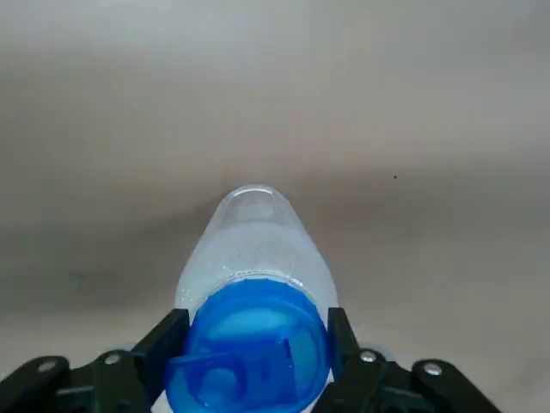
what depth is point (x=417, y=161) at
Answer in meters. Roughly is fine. 0.35
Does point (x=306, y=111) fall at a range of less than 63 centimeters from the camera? Yes
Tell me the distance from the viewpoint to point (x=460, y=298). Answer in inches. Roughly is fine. 16
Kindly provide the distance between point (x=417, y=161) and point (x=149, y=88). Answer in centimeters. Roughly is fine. 28
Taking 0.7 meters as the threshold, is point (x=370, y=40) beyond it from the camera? No
